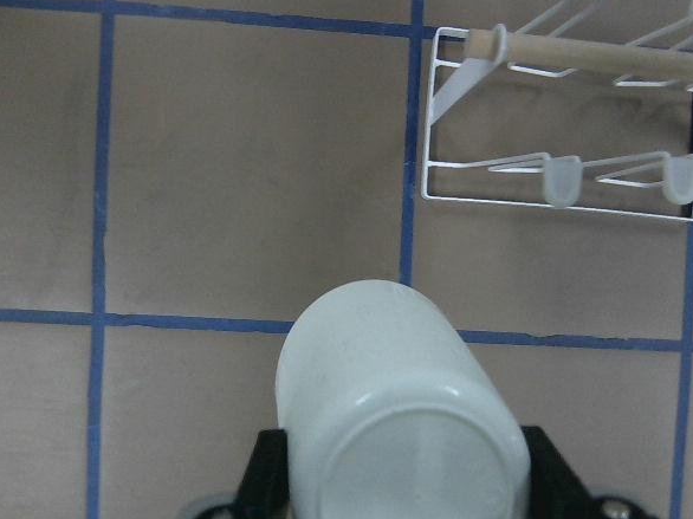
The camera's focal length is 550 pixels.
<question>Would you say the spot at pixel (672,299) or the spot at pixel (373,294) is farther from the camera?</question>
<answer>Checking the spot at pixel (672,299) against the spot at pixel (373,294), the farther from the camera turns out to be the spot at pixel (672,299).</answer>
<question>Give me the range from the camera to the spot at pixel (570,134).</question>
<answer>The distance between the camera and the spot at pixel (570,134) comes out to 43.2 cm.</answer>
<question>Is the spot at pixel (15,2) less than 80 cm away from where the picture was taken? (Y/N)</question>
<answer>Y.</answer>
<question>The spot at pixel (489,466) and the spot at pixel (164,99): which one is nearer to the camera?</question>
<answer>Between the spot at pixel (489,466) and the spot at pixel (164,99), the lens is nearest to the spot at pixel (489,466).</answer>
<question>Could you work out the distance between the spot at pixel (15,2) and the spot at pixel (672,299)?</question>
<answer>The segment joining the spot at pixel (15,2) and the spot at pixel (672,299) has a length of 55.9 cm.</answer>
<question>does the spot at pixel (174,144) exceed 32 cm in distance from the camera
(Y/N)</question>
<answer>Y.</answer>
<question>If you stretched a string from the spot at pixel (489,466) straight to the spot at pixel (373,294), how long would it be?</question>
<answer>The distance separating the spot at pixel (489,466) and the spot at pixel (373,294) is roughly 7.2 cm.</answer>
